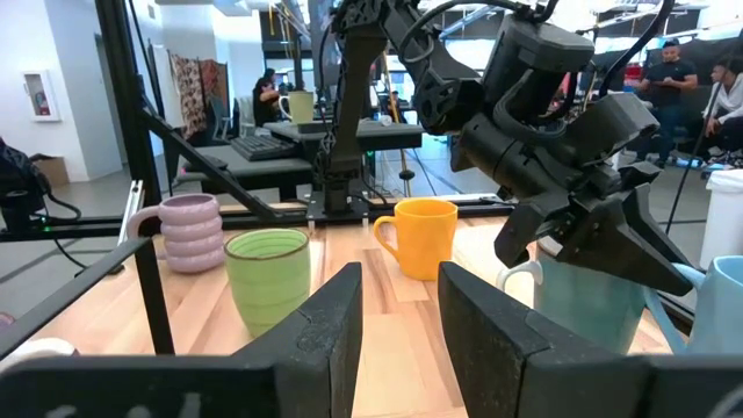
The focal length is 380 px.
I can touch the blue mug at (715, 338) with my fingertips by moving 18.8 cm to the right, 8.7 cm down and 7.9 cm forward.
Horizontally, the handle at (692, 274) is offset from the gripper to the right.
Right now, the yellow mug at (424, 221) is 40.0 cm from the gripper tips.
The gripper's remaining advance to be level with the handle at (692, 274) is 11.7 cm.
